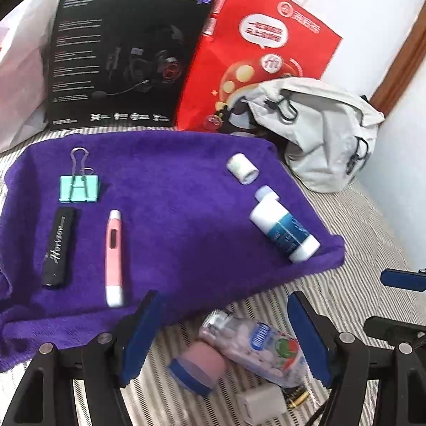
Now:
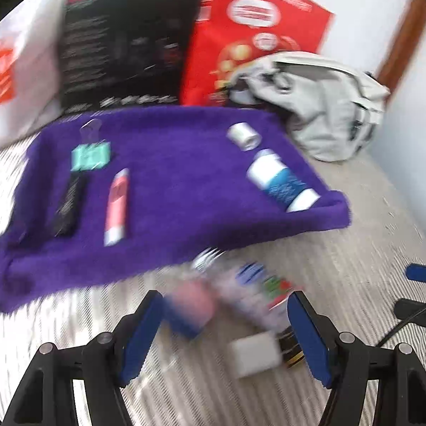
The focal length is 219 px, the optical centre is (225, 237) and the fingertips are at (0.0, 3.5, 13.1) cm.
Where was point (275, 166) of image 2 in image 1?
[279, 209]
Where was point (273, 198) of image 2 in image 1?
[276, 245]
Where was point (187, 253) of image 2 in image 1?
[193, 312]
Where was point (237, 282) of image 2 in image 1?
[244, 340]
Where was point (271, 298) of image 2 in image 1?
[280, 356]
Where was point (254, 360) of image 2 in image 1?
[261, 410]
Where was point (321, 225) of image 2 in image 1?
[319, 270]
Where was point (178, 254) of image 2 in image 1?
[182, 312]
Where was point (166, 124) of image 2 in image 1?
[162, 150]
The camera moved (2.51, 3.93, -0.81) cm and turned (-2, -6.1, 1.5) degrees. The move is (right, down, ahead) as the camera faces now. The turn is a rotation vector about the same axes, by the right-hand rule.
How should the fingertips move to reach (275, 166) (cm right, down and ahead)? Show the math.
In image 1: (279, 209)
Lens distortion: too large to triangulate
Depth ~ 22.5 cm
Right of the camera ~ 5.5 cm
Down from the camera ~ -7.8 cm
Offset = (right, down, depth) - fingertips = (5.5, -7.8, 22.5) - (0.0, 3.5, 13.1) = (5.5, -11.3, 9.4) cm
Between the fingers? no
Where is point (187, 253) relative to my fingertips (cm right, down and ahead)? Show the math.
In image 1: (193, 312)
Lens distortion: too large to triangulate
Depth ~ 16.9 cm
Right of the camera = (x - centre x) * depth / focal length = (187 - 225) * 16.9 / 219 = -2.9 cm
Down from the camera = (y - centre y) * depth / focal length = (253 - 237) * 16.9 / 219 = 1.2 cm
Offset = (right, down, depth) - fingertips = (-2.9, 1.2, 16.9) - (0.0, 3.5, 13.1) = (-2.9, -2.3, 3.8) cm
Between the fingers? no
